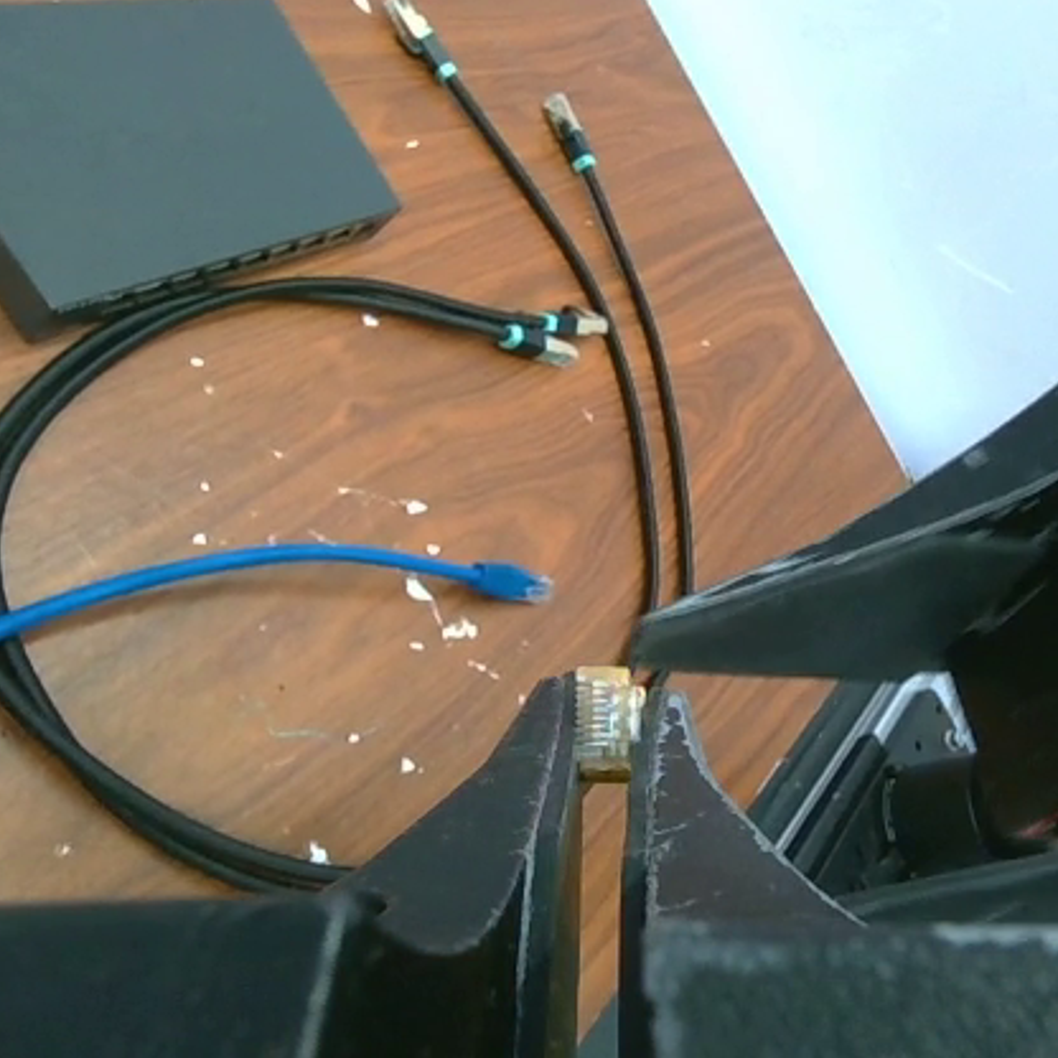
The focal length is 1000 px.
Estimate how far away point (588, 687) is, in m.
0.138
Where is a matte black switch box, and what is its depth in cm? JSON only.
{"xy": [118, 153], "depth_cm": 33.0}
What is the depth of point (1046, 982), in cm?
3.2
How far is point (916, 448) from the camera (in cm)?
77.4
